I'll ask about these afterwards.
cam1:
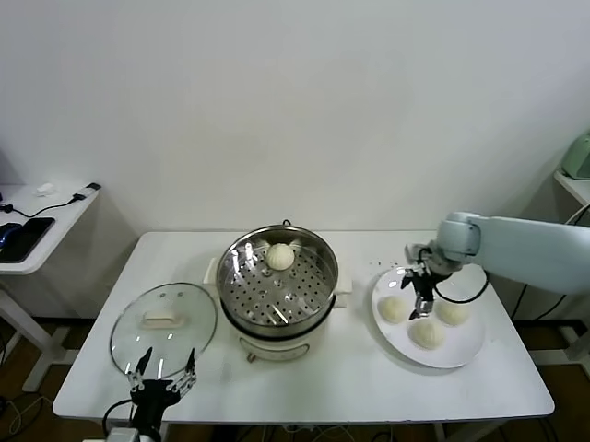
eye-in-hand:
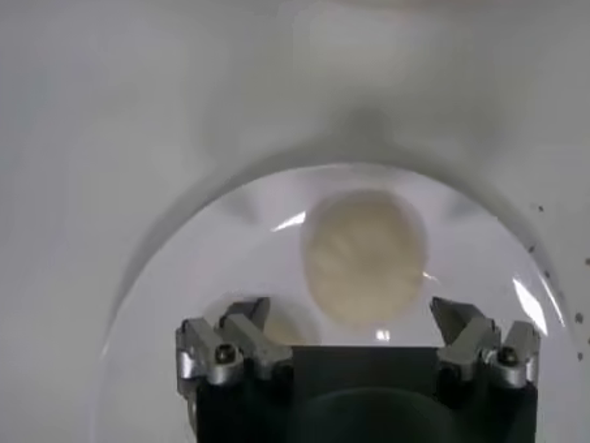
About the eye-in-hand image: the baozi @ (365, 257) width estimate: 9 cm
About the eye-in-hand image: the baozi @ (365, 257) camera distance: 30 cm
